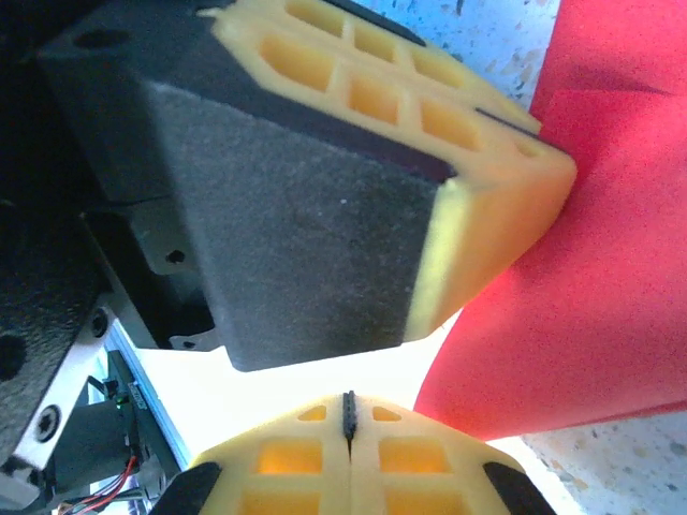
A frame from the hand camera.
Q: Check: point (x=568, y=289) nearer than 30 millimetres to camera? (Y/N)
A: N
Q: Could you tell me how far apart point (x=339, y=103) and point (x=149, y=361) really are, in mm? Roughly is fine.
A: Roughly 345 millimetres in a straight line.
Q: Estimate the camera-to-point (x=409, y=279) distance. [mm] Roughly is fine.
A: Roughly 60 millimetres.
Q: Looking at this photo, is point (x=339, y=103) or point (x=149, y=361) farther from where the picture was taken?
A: Point (x=149, y=361) is the more distant one.
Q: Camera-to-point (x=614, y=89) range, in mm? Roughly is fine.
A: It's roughly 72 millimetres from the lens.
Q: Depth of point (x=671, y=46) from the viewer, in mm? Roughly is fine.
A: Depth: 66 millimetres.
